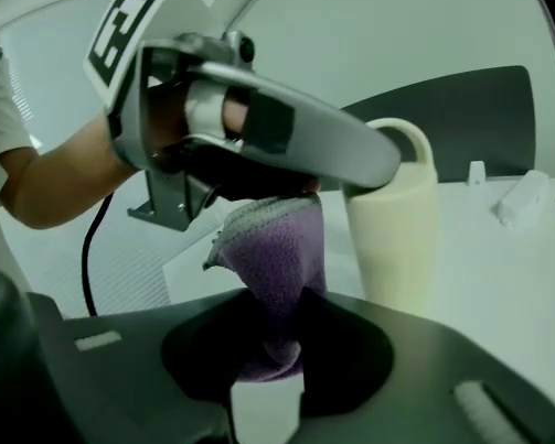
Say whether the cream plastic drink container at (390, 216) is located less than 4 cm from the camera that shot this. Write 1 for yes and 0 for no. 0
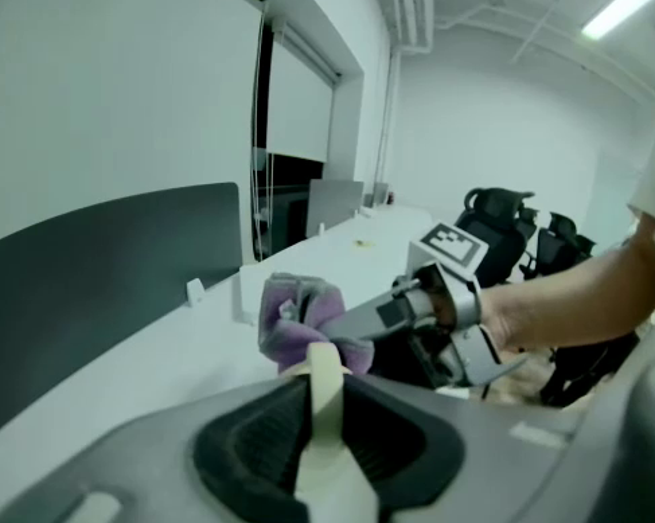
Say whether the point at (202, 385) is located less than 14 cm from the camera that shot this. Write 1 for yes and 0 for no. 0
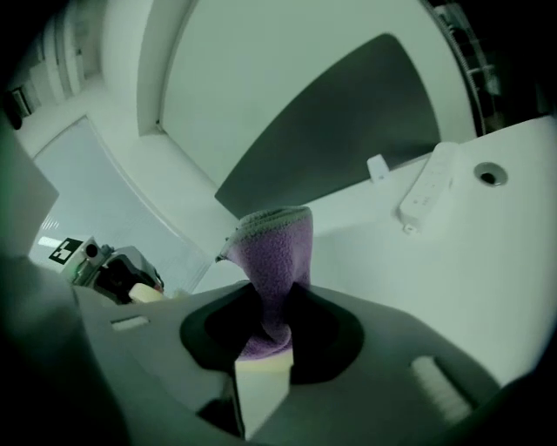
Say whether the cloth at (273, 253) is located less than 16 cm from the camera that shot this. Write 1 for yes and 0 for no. 1
